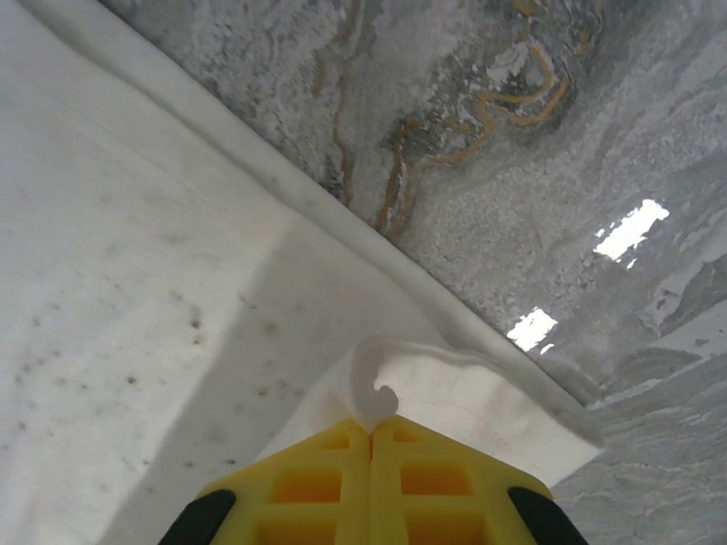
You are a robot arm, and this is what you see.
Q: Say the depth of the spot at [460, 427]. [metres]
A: About 0.14 m.
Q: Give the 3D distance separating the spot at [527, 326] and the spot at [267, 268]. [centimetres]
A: I get 8 cm.
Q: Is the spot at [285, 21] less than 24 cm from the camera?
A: yes
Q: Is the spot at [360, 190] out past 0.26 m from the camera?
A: no
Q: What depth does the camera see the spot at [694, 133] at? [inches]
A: Roughly 5 in from the viewpoint.
